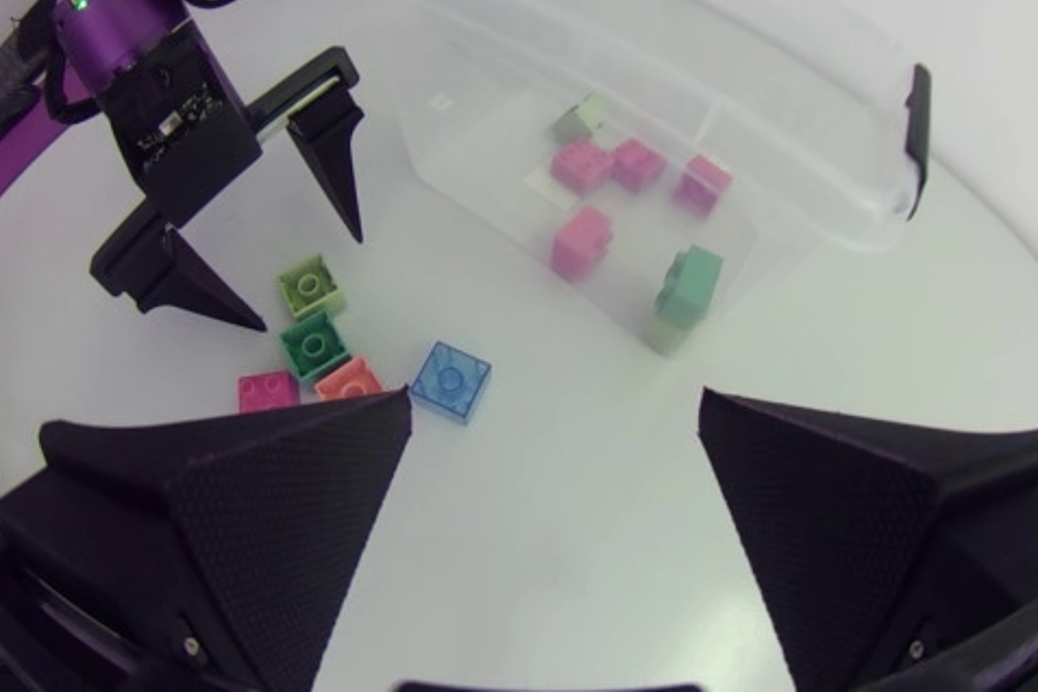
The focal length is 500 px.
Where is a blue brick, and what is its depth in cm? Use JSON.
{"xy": [447, 388], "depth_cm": 23.9}
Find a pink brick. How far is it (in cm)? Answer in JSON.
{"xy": [584, 238], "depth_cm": 26.2}
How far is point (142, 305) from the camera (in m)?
0.169
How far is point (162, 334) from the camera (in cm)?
24.5
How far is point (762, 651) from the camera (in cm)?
19.7
